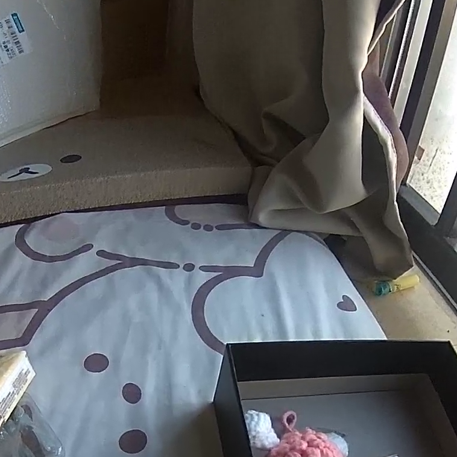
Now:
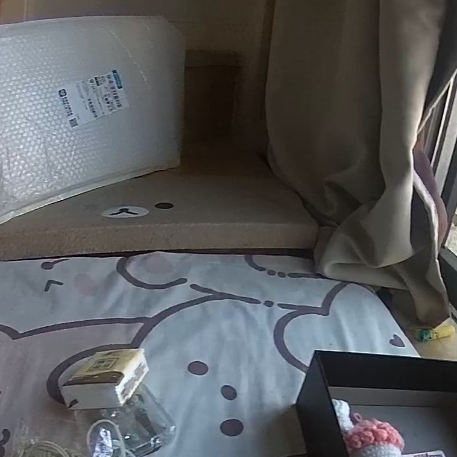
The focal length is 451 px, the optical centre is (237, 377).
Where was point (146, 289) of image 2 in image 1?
[45, 262]
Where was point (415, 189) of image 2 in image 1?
[367, 120]
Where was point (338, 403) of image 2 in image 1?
[255, 417]
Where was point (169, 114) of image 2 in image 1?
[83, 53]
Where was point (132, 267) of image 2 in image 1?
[32, 236]
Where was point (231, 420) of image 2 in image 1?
[132, 431]
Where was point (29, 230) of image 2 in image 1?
out of view
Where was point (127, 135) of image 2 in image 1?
[33, 82]
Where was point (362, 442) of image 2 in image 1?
out of view
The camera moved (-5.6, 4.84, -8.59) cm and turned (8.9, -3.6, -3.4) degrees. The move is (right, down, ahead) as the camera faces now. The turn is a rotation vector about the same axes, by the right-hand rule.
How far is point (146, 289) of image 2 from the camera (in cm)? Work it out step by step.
In image 1: (45, 262)
Lens distortion: too large to triangulate
Depth ≈ 54.6 cm
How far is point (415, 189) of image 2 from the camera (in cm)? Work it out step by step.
In image 1: (367, 120)
Lens distortion: too large to triangulate
Depth ≈ 53.5 cm
